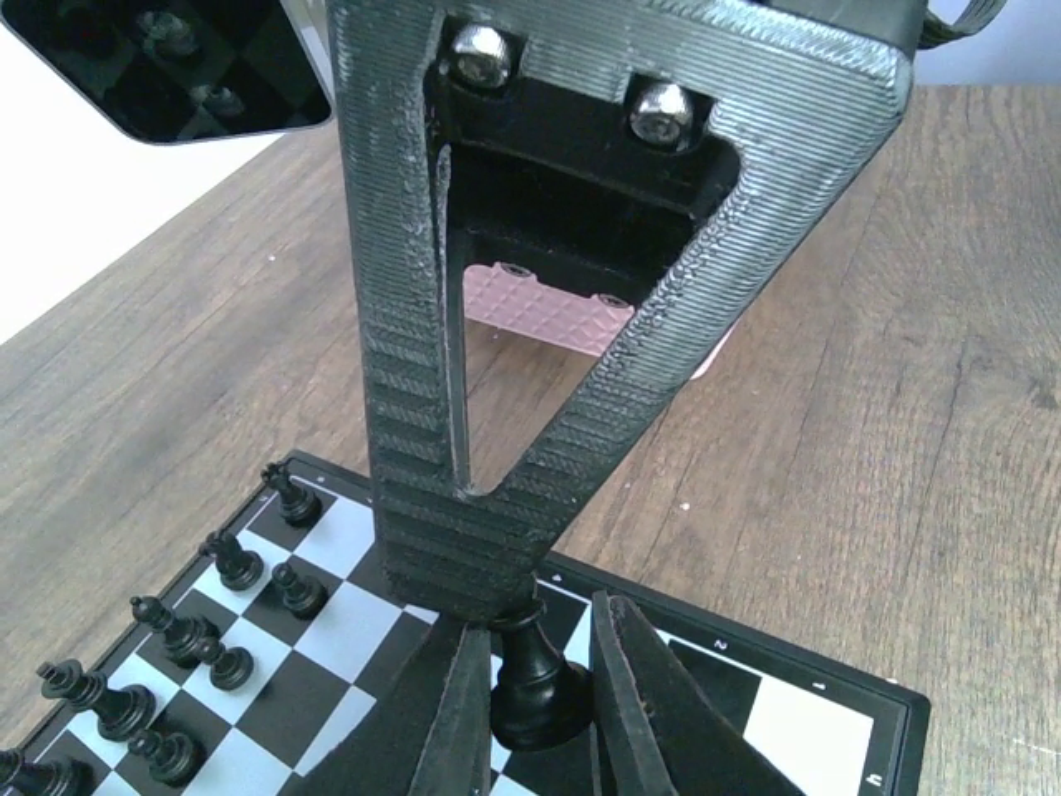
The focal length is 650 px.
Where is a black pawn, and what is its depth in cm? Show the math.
Pixel: (126, 708)
Opposite edges: (43, 682), (150, 722)
Apparent size = sqrt((150 - 43)^2 + (722 - 682)^2) = 114 px
Real size ≈ 4.1 cm
Distance = focal length * real size / apparent size = 650 * 4.1 / 114 = 23.4 cm
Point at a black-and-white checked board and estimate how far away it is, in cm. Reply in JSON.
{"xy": [838, 728], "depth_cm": 19.4}
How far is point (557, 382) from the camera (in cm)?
34.3
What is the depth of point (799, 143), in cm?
6.5
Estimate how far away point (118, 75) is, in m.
0.113
